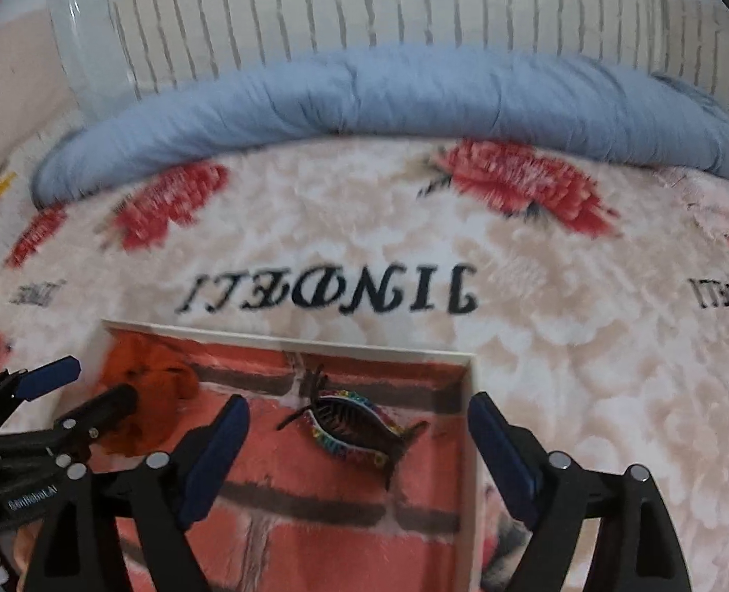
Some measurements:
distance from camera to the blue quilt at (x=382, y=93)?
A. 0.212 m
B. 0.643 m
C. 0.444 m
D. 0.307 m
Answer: C.
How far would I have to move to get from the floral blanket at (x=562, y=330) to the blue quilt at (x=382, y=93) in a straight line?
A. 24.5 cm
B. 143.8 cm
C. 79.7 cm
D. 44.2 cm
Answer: D.
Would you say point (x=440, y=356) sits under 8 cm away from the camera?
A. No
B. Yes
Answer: A.
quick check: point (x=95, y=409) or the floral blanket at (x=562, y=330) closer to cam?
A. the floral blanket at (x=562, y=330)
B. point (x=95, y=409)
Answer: B.
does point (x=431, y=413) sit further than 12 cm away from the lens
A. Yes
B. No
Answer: A.
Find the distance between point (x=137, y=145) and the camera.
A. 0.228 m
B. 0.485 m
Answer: B.
